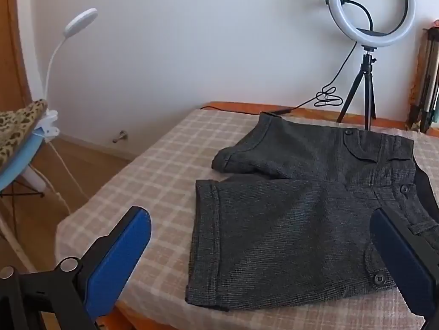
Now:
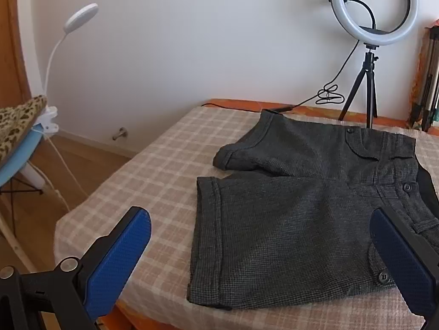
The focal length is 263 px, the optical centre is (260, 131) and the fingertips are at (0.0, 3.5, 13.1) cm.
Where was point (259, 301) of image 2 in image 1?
[255, 302]
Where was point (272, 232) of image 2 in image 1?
[269, 234]
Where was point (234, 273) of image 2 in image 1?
[231, 274]
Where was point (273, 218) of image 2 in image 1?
[270, 220]
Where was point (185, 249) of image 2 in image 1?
[184, 251]
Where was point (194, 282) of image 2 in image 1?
[192, 283]
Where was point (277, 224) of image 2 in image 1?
[274, 227]
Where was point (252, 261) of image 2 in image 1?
[248, 263]
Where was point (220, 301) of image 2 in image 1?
[218, 302]
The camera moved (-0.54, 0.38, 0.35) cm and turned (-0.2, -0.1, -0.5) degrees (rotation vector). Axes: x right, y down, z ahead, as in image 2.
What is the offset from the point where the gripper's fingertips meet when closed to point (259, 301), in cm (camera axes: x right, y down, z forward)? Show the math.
Match in image 1: (255, 302)
Lens distortion: too large to triangulate
Depth ≈ 25.4 cm
Right of the camera ≈ -0.2 cm
Down from the camera ≈ 19.3 cm
Offset = (right, down, depth) - fingertips = (-0.2, 19.3, 25.4) - (0.0, 3.5, 13.1) = (-0.2, 15.8, 12.3) cm
If I closed now, would that point be between the fingertips? no
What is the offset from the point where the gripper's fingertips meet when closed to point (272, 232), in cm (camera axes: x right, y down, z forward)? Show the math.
Match in image 1: (269, 234)
Lens distortion: small
With the camera's turn undone = (269, 234) rotated by (0.2, 0.1, 0.5) degrees = (269, 233)
Shift in x = 269 - 272 = -3 px, too small to triangulate
Depth ≈ 33.1 cm
Right of the camera ≈ 1.5 cm
Down from the camera ≈ 13.4 cm
Offset = (right, down, depth) - fingertips = (1.5, 13.4, 33.1) - (0.0, 3.5, 13.1) = (1.5, 9.9, 20.0) cm
If I closed now, would that point be between the fingertips? no
